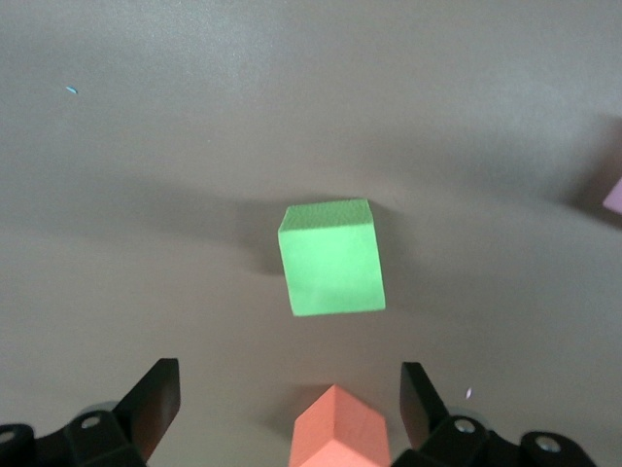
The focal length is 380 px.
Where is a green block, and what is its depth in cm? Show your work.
Location: (327, 238)
Endpoints: (284, 264), (377, 252)
Apparent size = sqrt((377 - 284)^2 + (264 - 252)^2) = 94 px
Physical size ≈ 5.8 cm
Distance = focal length * physical size / apparent size = 380 * 5.8 / 94 = 23.4 cm
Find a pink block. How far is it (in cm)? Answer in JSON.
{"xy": [340, 432], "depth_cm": 30.1}
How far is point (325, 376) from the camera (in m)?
0.34
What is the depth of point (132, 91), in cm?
26.1
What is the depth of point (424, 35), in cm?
23.6
